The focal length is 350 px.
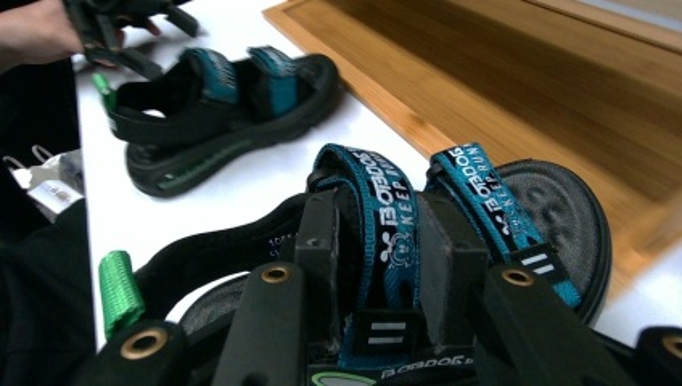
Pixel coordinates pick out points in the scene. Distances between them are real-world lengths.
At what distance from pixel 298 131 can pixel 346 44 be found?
138 millimetres

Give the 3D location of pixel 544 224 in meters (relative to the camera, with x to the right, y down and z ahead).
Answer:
(0.074, 0.012, 0.127)

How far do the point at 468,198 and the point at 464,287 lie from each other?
4.3 cm

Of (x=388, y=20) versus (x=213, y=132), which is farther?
(x=388, y=20)

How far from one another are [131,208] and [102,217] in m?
0.026

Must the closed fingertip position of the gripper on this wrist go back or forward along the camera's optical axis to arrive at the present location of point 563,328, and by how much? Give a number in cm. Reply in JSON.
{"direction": "back", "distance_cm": 5.8}

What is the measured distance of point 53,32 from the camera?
385mm

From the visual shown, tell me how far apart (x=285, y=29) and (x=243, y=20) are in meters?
0.098

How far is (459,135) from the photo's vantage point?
0.837ft

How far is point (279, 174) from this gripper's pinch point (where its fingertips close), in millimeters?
172

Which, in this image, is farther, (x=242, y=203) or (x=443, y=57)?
(x=443, y=57)

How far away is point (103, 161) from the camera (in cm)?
33.5

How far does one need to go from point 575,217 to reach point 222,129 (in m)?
0.236

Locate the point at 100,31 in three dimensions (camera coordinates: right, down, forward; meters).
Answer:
(-0.261, -0.176, 0.378)

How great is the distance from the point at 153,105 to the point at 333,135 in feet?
0.476

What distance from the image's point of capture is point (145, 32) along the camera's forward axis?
514mm

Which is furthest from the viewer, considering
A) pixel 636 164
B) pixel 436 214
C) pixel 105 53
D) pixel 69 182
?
pixel 69 182

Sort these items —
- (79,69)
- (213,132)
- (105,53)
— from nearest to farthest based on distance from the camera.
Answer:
(213,132)
(105,53)
(79,69)

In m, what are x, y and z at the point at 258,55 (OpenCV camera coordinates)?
(-0.064, -0.107, 0.272)

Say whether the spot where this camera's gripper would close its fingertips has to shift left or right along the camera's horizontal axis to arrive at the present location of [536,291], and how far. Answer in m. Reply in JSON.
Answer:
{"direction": "right", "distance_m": 0.027}

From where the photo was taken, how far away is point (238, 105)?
0.922 feet

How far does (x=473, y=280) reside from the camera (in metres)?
0.072

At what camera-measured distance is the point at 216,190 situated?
0.277 m

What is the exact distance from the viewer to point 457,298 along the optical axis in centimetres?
7.3

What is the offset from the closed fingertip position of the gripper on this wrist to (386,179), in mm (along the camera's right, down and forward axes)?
(6, -11, 3)

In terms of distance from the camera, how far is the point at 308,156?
27.9 centimetres
